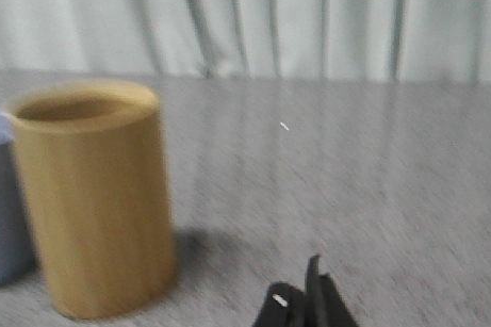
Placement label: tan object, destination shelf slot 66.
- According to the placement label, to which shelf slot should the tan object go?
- Shelf slot 66
- What length does the holder at [92, 197] have? Roughly is fine.
- 147 mm
- Tell me how far into the scene the holder at [92, 197] sits, measured from the camera. Roughly is fine.
- 282 mm
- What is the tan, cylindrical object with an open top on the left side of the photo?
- It is a cup-like container.
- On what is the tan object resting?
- The tan object is resting on a grey surface.
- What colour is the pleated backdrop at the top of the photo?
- The backdrop is white.
